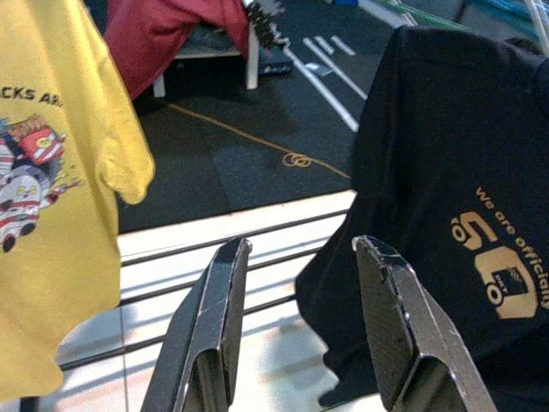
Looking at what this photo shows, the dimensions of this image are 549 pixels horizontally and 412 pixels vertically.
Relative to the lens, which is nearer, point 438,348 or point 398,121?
point 438,348

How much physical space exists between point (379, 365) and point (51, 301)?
0.575 m

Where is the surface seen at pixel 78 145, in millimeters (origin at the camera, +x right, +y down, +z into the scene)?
(-254, -76, 442)

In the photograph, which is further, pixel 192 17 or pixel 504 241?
pixel 192 17

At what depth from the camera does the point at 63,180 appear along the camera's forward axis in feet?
1.456

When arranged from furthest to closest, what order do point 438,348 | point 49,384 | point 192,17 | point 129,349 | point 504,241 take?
point 192,17
point 129,349
point 49,384
point 504,241
point 438,348

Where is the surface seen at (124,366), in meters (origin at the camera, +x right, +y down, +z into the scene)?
(-0.355, 0.377, 0.803)

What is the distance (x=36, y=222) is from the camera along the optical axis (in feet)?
1.446

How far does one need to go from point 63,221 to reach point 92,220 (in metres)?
0.045

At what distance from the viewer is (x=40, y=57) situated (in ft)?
1.166

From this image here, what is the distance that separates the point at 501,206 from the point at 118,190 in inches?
19.07

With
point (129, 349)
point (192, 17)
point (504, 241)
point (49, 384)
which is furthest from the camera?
point (192, 17)

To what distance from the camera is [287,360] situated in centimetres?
84.5

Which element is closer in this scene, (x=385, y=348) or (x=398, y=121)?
(x=385, y=348)

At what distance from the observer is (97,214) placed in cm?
52.0

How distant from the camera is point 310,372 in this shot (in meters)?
0.831

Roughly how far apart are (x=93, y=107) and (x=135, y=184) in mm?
130

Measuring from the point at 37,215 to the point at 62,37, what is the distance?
21.8cm

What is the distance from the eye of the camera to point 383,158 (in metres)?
0.400

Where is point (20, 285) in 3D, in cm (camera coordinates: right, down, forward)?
(-34.0, 10.7, 45.6)

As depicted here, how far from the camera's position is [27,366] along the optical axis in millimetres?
492

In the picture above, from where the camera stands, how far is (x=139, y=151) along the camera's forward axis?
509 mm

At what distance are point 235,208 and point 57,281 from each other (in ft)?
2.258
